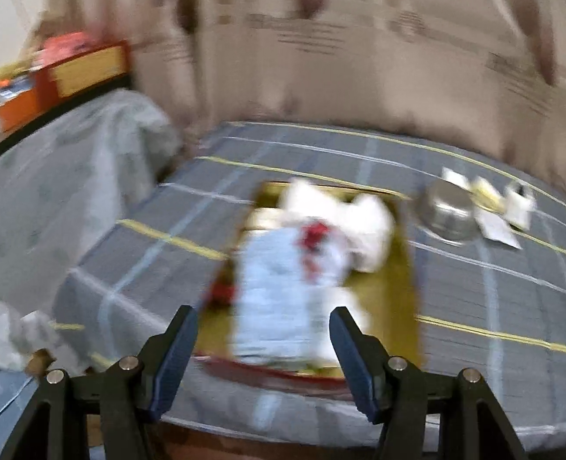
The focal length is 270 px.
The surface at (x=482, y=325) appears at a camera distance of 221 millimetres.
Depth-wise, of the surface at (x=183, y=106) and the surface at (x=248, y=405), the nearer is the surface at (x=248, y=405).
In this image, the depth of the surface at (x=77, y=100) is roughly 534 millimetres.
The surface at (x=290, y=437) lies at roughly 172 millimetres from the camera.
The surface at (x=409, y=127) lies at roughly 535 millimetres from the camera.
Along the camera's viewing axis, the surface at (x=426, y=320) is 237 millimetres out.
